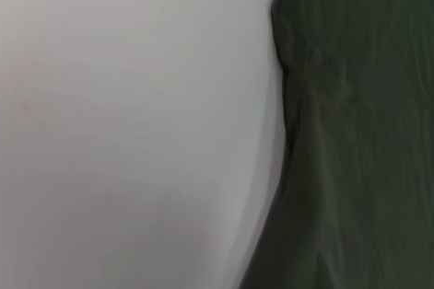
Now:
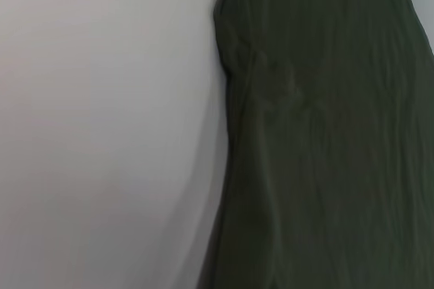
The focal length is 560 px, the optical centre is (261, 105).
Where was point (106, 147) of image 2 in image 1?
[184, 135]
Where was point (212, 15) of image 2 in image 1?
[269, 13]
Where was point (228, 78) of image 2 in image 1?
[284, 74]
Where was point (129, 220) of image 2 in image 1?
[203, 203]
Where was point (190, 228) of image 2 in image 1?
[254, 214]
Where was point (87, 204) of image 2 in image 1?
[169, 187]
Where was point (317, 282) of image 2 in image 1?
[365, 271]
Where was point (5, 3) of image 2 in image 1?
[101, 1]
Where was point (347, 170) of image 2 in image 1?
[392, 166]
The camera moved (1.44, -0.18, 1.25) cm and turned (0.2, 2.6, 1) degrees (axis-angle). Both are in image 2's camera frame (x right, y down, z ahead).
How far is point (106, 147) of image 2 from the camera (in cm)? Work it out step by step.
Match in image 1: (184, 135)
Lens distortion: small
Corrected for the turn = (184, 135) rotated by (-0.2, -2.6, -1) degrees = (158, 139)
Shift in x = 158 - 106 = 52 px
Pixels from centre = 158 - 261 = -103 px
Depth = (focal length · move right - pixels from centre · move ahead) / shift = (560 · 1.44 - (-103) · 1.25) / 52 = (806.4 - (-128.75)) / 52 = 935.15 / 52 = 18.0 cm
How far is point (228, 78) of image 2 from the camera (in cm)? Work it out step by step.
Match in image 1: (284, 74)
Lens distortion: small
Corrected for the turn = (284, 74) rotated by (-0.2, -2.6, -1) degrees = (258, 76)
Shift in x = 258 - 228 = 30 px
Pixels from centre = 258 - 261 = -3 px
Depth = (focal length · move right - pixels from centre · move ahead) / shift = (560 · 1.44 - (-3) · 1.25) / 30 = (806.4 - (-3.75)) / 30 = 810.15 / 30 = 27.0 cm
